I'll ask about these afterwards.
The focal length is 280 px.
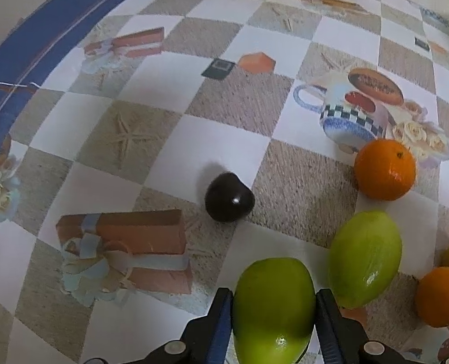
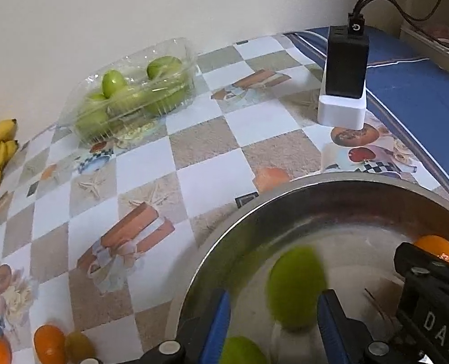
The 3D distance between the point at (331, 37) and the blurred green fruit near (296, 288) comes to 21.2cm.
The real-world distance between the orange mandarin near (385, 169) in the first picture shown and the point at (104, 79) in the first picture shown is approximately 23.6cm.
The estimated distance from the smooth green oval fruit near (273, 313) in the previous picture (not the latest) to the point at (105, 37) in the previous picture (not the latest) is 31.1cm.
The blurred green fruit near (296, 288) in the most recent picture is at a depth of 16.8cm.
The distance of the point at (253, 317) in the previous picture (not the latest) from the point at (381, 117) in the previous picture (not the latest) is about 18.1cm.
